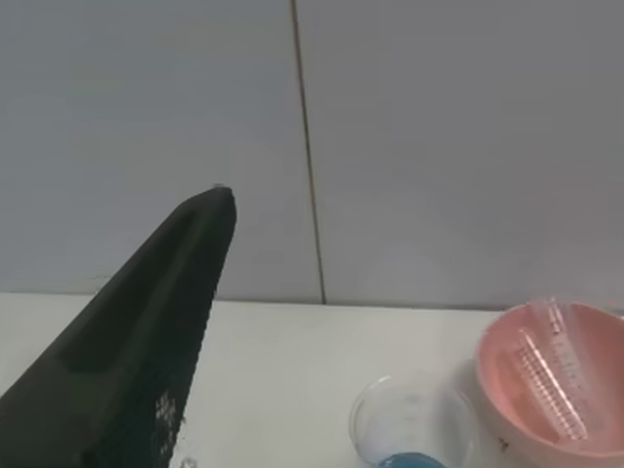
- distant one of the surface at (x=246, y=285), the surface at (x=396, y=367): the surface at (x=246, y=285)
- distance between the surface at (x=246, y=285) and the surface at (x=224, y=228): 19 inches
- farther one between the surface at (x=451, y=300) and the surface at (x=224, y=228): the surface at (x=451, y=300)
